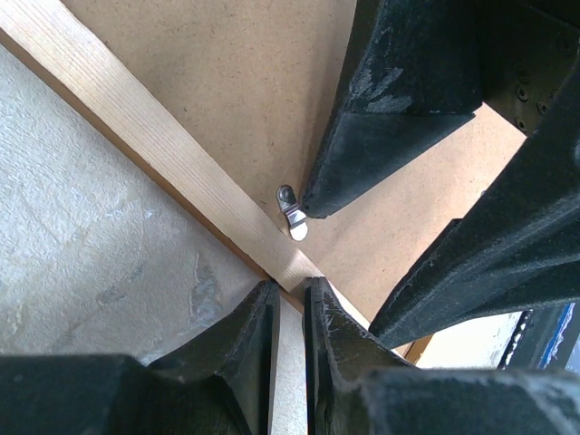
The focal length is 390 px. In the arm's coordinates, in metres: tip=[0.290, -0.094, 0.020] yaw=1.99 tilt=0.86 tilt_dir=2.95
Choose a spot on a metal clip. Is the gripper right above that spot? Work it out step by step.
Metal clip: at (291, 211)
Spot straight below the gripper: (293, 287)
Offset right in the image ≈ 0.002 m
Offset up in the image ≈ 0.027 m
Image right, in the arm's axes = (cos(yaw), sin(yaw)) = (cos(1.99), sin(1.99)) = (-0.407, 0.913)
Image up, in the arm's axes = (-sin(yaw), cos(yaw)) = (-0.913, -0.407)
Move = offset right × image right + offset up × image up = 0.002 × (-0.407, 0.913) + 0.027 × (-0.913, -0.407) = (-0.025, -0.009) m
Goal = tip + move = (0.290, -0.094) + (-0.025, -0.009) = (0.265, -0.103) m
Length of the move = √((-0.025)² + (-0.009)²) = 0.027 m
Lined up (within 0.02 m)? 0.027 ≥ 0.02, so no
